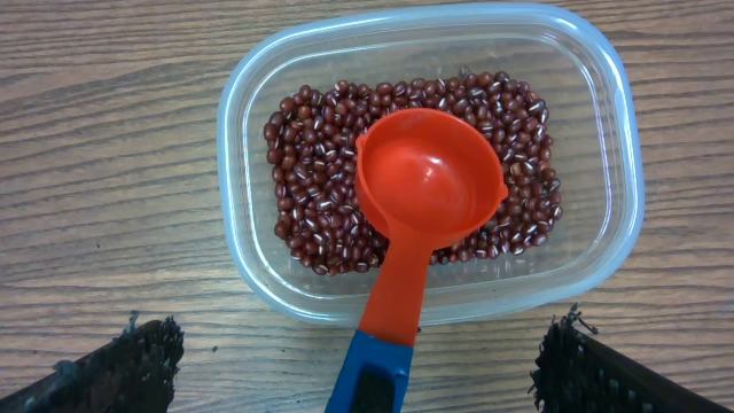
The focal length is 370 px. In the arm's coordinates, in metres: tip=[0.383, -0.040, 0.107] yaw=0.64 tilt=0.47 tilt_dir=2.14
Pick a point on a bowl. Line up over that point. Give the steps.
Bowl: pixel (531, 40)
Spot straight below the gripper: (360, 309)
Gap right in the image: about 0.069 m
Gap up in the image: about 0.103 m
Image right, in the arm's axes = (cos(yaw), sin(yaw)) = (cos(0.64), sin(0.64)) = (0.802, 0.597)
Image up, in the arm's axes = (-sin(yaw), cos(yaw)) = (-0.597, 0.802)
Move = gap right * image right + gap up * image up = 0.069 * (0.802, 0.597) + 0.103 * (-0.597, 0.802) = (-0.006, 0.124) m
New position = tip + move = (0.383, -0.040) + (-0.006, 0.124) = (0.377, 0.084) m
Distance to move = sqrt((-0.006)^2 + 0.124^2) = 0.124 m
Lined up already (within 0.02 m)? 0.124 >= 0.02, so no
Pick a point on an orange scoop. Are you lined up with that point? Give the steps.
Orange scoop: pixel (431, 189)
Spot straight below the gripper: (360, 309)
Gap right in the image: about 0.033 m
Gap up in the image: about 0.045 m
Image right, in the arm's axes = (cos(yaw), sin(yaw)) = (cos(0.64), sin(0.64)) = (0.802, 0.597)
Image up, in the arm's axes = (-sin(yaw), cos(yaw)) = (-0.597, 0.802)
Move = gap right * image right + gap up * image up = 0.033 * (0.802, 0.597) + 0.045 * (-0.597, 0.802) = (0.000, 0.056) m
New position = tip + move = (0.383, -0.040) + (0.000, 0.056) = (0.383, 0.016) m
Distance to move = sqrt(0.000^2 + 0.056^2) = 0.056 m
Lined up (within 0.02 m)? 0.056 >= 0.02, so no
